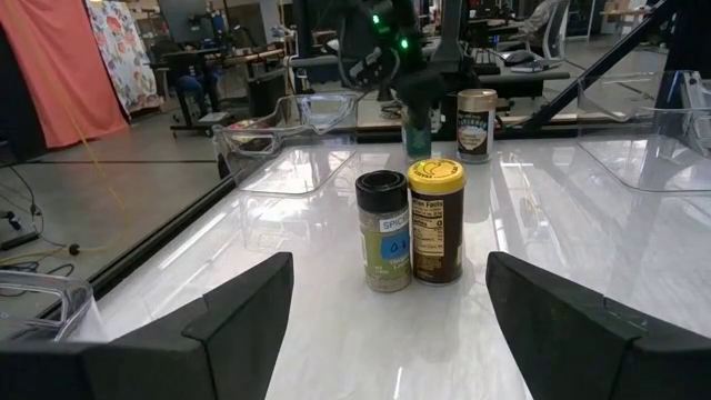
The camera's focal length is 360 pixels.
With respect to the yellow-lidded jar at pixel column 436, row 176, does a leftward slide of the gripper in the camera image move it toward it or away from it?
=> Away from it
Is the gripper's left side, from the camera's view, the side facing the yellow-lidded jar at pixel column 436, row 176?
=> No
